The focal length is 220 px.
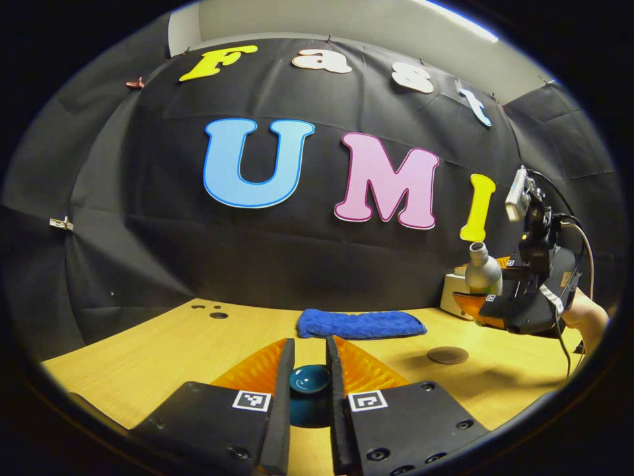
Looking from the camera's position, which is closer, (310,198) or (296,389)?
(296,389)

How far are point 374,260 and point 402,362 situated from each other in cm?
37.0

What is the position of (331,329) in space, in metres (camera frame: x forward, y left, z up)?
(0.453, -0.035, -0.246)

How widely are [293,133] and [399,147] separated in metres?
0.35

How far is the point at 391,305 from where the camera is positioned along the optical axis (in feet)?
2.17

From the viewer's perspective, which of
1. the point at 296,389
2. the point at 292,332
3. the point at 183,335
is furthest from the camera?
the point at 292,332

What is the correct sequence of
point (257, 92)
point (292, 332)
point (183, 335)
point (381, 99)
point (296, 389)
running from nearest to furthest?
point (296, 389) → point (183, 335) → point (292, 332) → point (257, 92) → point (381, 99)

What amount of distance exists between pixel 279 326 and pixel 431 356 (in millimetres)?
378

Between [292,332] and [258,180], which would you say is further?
[258,180]

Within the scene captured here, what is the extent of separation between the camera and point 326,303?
630 millimetres

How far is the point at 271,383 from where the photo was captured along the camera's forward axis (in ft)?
0.24

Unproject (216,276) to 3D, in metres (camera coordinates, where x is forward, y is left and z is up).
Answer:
(0.576, 0.304, -0.131)

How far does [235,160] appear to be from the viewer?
0.53 m

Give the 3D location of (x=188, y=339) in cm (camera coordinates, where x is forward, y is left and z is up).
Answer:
(32.4, 26.3, -23.7)

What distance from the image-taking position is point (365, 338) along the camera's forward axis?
440 mm

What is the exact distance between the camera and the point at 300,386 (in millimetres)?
82

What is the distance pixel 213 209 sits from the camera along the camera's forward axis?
54.1 centimetres

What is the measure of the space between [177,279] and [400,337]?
2.240ft

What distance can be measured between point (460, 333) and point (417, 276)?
0.28 meters

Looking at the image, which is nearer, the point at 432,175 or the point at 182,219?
the point at 182,219

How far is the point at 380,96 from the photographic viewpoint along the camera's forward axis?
0.59m

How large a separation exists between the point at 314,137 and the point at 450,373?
0.74 m

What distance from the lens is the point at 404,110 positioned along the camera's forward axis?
601mm
